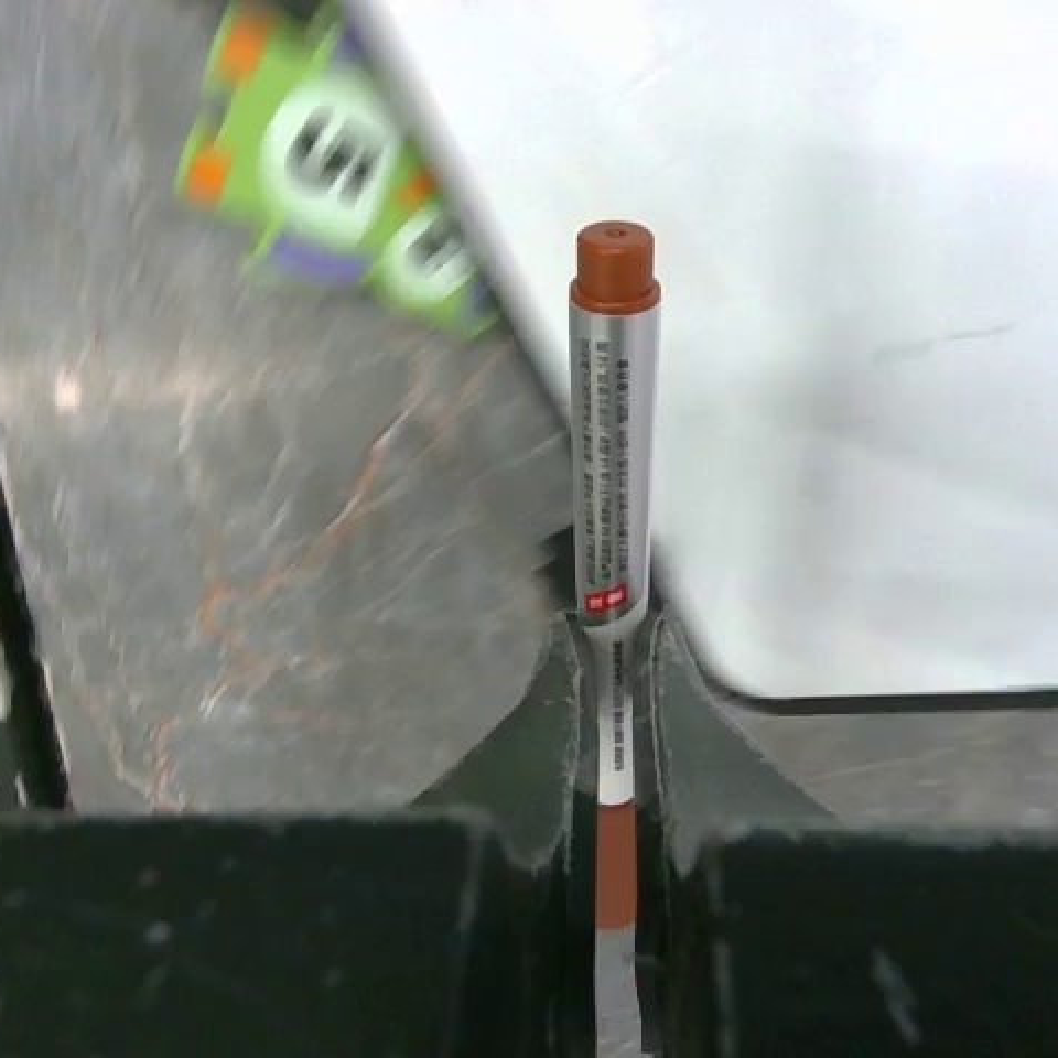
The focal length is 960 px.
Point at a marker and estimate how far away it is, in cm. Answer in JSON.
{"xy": [613, 285], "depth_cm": 11.0}
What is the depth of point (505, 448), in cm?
24.6
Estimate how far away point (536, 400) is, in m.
0.244
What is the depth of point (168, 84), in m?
0.201
